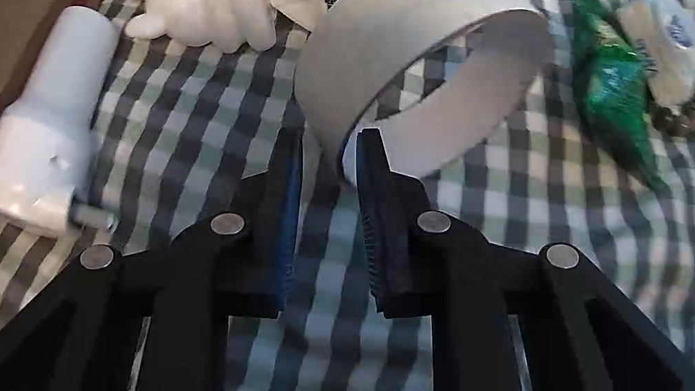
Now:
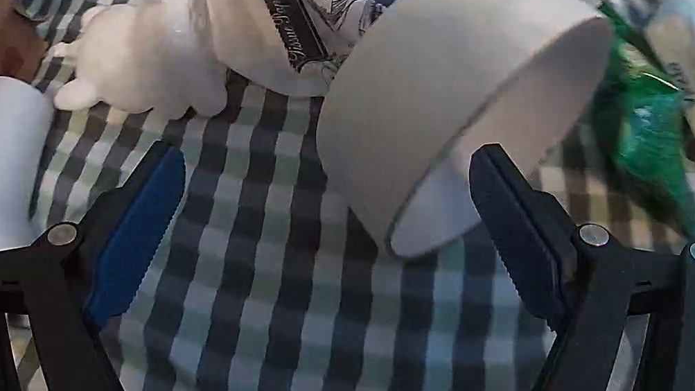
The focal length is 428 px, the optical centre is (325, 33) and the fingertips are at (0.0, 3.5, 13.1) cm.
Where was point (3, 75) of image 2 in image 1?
[78, 6]
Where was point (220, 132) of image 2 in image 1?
[268, 65]
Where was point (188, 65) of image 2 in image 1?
[248, 8]
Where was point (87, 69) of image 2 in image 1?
[156, 5]
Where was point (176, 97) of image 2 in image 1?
[234, 34]
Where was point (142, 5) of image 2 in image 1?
out of view
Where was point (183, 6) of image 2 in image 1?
out of view
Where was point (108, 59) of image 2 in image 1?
out of view
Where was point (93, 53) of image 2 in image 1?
out of view
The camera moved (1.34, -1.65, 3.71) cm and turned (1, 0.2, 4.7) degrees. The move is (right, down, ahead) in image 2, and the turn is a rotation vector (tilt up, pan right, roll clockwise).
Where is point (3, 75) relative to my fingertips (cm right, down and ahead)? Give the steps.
Match in image 1: (78, 6)
Lens distortion: too large to triangulate
Depth by eye ≈ 14.4 cm
Right of the camera ≈ -13.8 cm
Down from the camera ≈ 1.8 cm
From the fingertips = (right, down, depth) - fingertips = (-13.8, 1.8, 14.4) - (0.0, 3.5, 13.1) = (-13.8, -1.7, 1.3) cm
Between the fingers? no
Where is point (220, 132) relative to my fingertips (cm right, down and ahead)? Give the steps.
Match in image 1: (268, 65)
Lens distortion: small
Without the rotation = (268, 65) rotated by (-1, -0.2, -4.7) degrees = (270, 77)
Parallax in y = 77 - 132 = -55 px
Pixels from centre = 77 - 33 = 44 px
Depth = (focal length × move down - pixels from centre × move ahead) / parallax = (428 × (-1.65) - 44 × 3.71) / (-55) = (-706.2 - 163.24) / (-55) = -869.44 / (-55) = 15.8 cm
Right of the camera ≈ -4.0 cm
Down from the camera ≈ 3.8 cm
From the fingertips = (right, down, depth) - fingertips = (-4.0, 3.8, 15.8) - (0.0, 3.5, 13.1) = (-4.0, 0.3, 2.7) cm
Between the fingers? no
